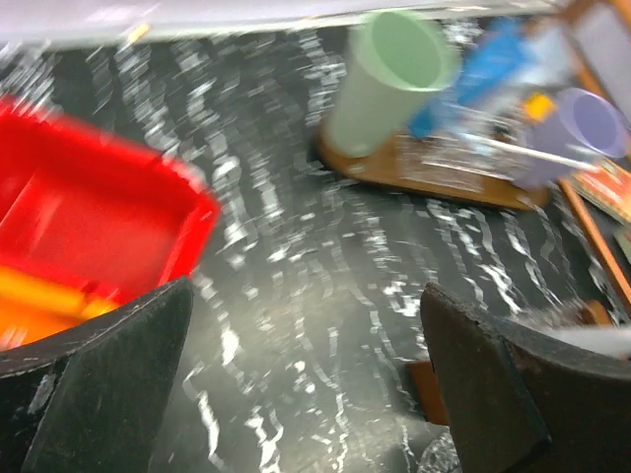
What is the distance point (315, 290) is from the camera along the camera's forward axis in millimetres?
390

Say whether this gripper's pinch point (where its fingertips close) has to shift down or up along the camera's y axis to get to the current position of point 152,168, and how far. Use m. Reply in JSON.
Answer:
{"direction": "up", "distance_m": 0.075}

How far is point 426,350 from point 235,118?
32.5 cm

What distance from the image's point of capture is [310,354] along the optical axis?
36.7 centimetres

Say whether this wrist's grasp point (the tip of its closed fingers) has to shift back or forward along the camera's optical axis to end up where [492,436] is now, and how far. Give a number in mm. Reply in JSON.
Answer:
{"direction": "back", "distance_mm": 60}

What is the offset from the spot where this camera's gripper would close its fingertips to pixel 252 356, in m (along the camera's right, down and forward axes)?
(-0.049, 0.088, 0.204)

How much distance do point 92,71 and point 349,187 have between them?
11.93 inches

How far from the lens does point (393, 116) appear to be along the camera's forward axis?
0.343m

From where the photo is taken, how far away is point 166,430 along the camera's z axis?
1.034 ft

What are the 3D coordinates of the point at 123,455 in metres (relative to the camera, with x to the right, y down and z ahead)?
(-0.046, 0.054, 0.096)

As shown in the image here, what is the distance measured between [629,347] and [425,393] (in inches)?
7.03

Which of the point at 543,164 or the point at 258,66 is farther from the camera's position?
the point at 258,66

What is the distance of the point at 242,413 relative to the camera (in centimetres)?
33.4

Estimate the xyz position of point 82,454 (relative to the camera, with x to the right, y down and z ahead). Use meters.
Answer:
(-0.047, 0.045, 0.079)

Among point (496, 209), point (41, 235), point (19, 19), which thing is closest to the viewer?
point (41, 235)

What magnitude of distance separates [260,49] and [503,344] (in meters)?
0.480

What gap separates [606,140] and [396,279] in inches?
10.56

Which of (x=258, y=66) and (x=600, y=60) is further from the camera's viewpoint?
(x=600, y=60)

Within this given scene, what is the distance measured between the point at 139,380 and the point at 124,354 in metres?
0.013

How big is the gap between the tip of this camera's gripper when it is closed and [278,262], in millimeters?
242

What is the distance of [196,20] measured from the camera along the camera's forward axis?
18.22 inches

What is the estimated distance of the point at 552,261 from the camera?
48.8 centimetres

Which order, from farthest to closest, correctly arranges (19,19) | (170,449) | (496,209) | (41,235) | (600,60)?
(600,60), (496,209), (19,19), (41,235), (170,449)

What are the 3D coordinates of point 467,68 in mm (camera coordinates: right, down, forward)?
(151, -161, 362)

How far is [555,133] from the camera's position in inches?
15.52

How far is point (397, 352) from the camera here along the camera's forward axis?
39.1 centimetres

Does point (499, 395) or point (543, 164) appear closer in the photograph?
point (499, 395)
